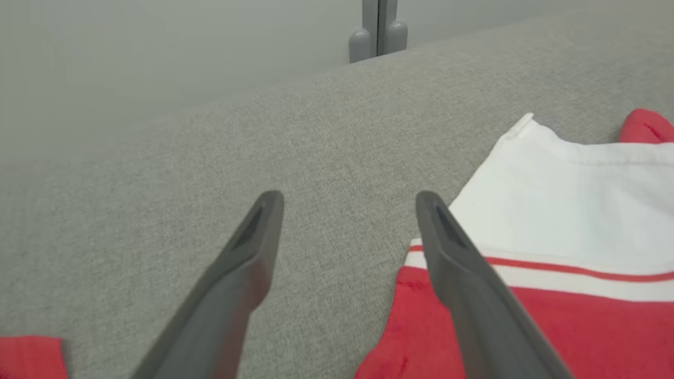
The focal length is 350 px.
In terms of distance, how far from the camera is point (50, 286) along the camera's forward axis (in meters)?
0.191

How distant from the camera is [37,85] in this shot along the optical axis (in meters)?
0.477

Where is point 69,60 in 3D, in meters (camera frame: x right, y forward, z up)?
(-0.353, 0.467, 0.171)

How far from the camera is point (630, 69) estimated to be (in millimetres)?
263

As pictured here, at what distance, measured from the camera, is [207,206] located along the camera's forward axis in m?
0.214

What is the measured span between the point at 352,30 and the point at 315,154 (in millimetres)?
415

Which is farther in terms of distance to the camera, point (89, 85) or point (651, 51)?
point (89, 85)

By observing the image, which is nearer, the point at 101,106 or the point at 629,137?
the point at 629,137

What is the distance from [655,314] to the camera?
12.7 centimetres

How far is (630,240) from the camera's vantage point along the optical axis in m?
0.150

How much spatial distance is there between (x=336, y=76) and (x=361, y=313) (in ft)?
0.711

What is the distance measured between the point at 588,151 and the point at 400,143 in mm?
113

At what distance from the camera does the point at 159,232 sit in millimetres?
206

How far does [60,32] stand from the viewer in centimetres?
43.9

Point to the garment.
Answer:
(616, 330)

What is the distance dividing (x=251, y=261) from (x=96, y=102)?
570mm

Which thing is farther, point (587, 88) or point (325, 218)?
point (587, 88)

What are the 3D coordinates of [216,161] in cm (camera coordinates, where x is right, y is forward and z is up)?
(-8.1, 24.1, 1.9)
